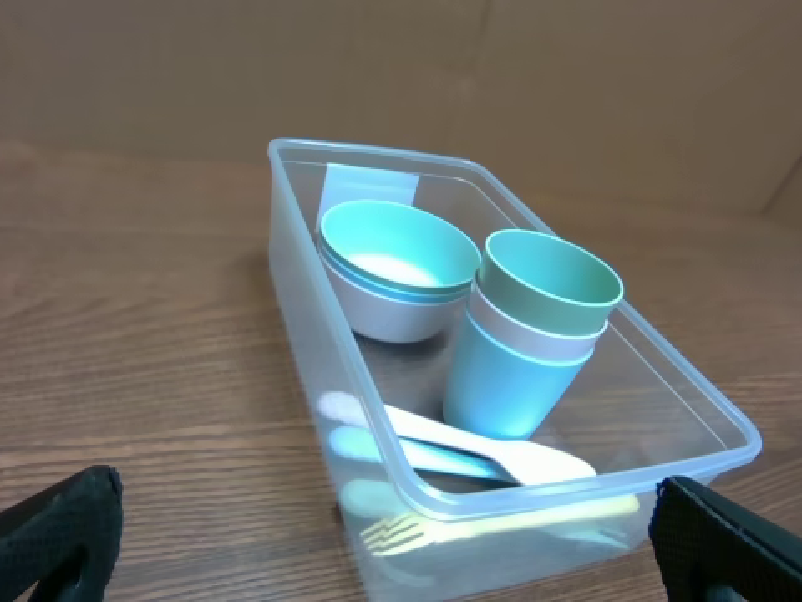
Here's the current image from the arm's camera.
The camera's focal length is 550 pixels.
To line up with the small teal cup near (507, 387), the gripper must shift right.
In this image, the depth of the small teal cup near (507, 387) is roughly 288 mm.
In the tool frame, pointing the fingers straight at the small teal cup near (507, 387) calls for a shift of 62 mm to the right and 95 mm down.
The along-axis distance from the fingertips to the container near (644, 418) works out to 171 mm.
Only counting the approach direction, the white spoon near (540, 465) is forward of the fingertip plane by 162 mm.
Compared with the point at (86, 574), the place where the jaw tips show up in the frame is higher.
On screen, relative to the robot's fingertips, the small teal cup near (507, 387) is higher.
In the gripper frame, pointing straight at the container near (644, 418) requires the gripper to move down.
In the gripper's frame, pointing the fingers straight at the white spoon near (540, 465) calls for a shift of 84 mm to the right and 144 mm down.
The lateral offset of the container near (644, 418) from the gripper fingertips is 141 mm to the right.
